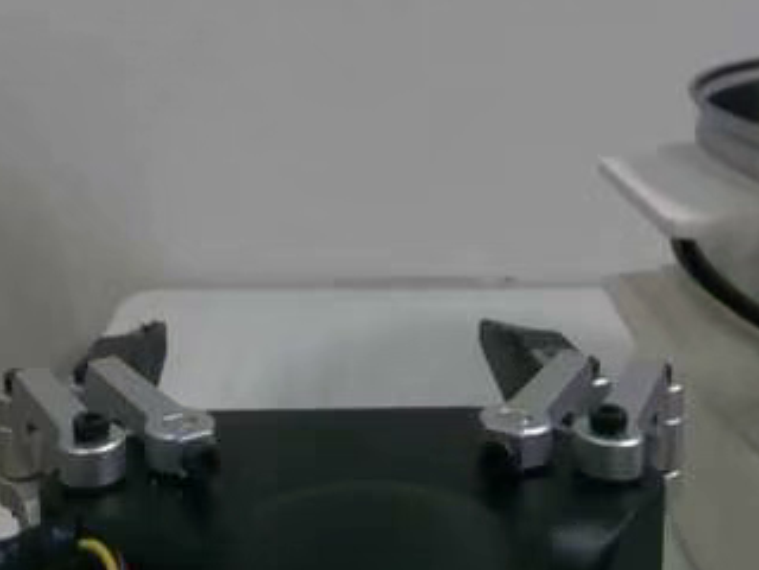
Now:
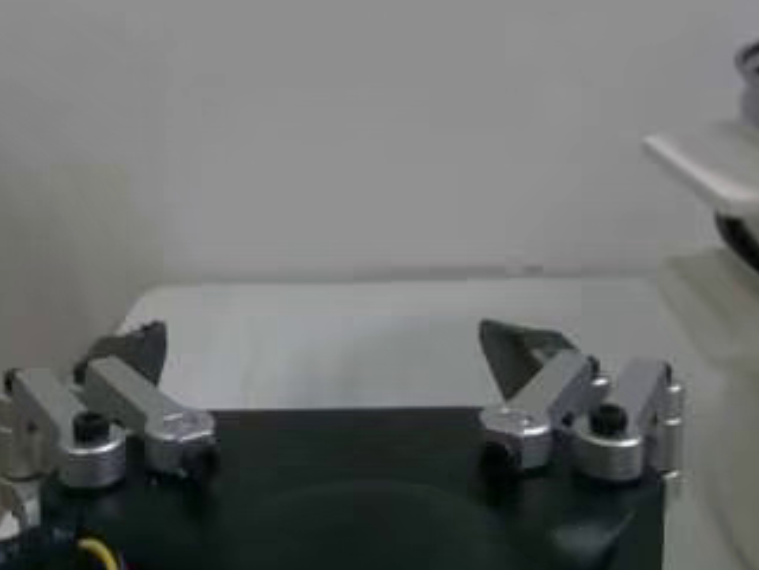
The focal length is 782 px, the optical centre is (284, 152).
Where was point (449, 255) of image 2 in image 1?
[427, 265]
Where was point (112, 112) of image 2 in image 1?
[100, 121]
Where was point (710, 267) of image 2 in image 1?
[662, 284]
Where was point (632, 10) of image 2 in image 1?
[606, 31]
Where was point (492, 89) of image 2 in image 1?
[470, 104]
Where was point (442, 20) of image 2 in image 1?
[422, 37]
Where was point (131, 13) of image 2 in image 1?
[120, 24]
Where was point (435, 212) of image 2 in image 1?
[413, 223]
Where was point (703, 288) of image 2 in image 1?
[655, 304]
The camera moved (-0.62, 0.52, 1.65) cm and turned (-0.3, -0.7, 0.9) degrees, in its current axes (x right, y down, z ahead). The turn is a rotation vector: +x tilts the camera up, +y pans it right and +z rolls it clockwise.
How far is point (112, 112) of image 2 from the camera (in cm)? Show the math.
Same point in image 1: (100, 121)
Lens distortion: small
With the camera's turn undone = (100, 121) rotated by (0.3, 0.7, -0.9) degrees = (110, 120)
Parallax in y = 120 - 112 = 8 px, too small to triangulate
Depth by eye: about 65.4 cm
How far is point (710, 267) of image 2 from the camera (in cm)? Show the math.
Same point in image 1: (662, 284)
Lens distortion: small
With the camera's turn undone = (662, 284) rotated by (0.3, 0.7, -0.9) degrees = (676, 275)
Parallax in x = 676 - 710 = -34 px
Pixels from centre = 676 - 284 = 392 px
Depth = (focal length * move right - pixels from centre * move ahead) / parallax = (782 * (-0.62) - 392 * 1.65) / (-34) = (-484.84 - 646.8) / (-34) = -1131.64 / (-34) = 33.3 cm
